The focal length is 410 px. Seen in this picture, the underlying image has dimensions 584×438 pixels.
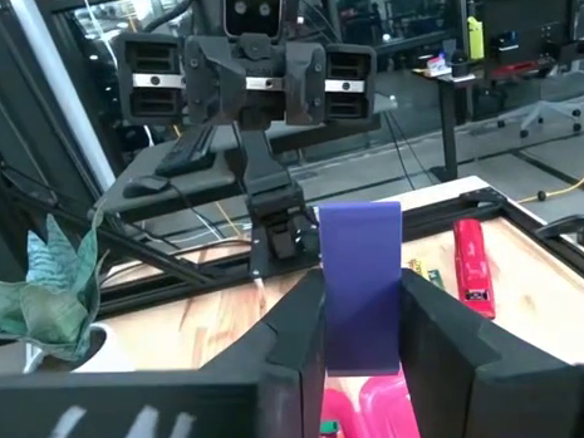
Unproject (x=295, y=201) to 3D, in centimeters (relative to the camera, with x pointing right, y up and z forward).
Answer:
(0.7, 2.7, 62.7)

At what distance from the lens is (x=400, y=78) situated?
3415mm

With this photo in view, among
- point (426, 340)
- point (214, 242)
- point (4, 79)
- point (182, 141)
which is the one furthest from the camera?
point (4, 79)

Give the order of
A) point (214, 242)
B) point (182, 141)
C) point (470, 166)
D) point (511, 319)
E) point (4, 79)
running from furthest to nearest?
point (470, 166) → point (4, 79) → point (182, 141) → point (214, 242) → point (511, 319)

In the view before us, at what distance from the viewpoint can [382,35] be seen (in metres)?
3.442

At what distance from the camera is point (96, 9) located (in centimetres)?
321.9

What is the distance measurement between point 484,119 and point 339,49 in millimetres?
3725

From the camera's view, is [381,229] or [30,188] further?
[30,188]

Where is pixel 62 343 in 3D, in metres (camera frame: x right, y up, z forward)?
(-0.248, -0.135, 0.460)

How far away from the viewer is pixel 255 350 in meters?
0.063

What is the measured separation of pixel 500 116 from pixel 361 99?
148.50 inches

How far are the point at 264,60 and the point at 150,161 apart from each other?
3.418ft

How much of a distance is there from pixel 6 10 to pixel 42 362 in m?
3.189

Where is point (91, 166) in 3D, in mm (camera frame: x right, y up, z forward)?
(-1543, 408, 3258)

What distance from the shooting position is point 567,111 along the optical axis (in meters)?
3.278

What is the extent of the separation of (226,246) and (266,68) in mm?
545

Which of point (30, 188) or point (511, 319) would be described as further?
point (30, 188)

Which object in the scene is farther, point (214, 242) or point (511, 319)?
point (214, 242)

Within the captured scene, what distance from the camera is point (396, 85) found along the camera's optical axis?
11.307 ft

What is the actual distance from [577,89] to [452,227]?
377.9 cm

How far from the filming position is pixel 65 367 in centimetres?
47.5

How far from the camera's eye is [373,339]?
0.098 m

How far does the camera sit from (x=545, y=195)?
2.371 meters
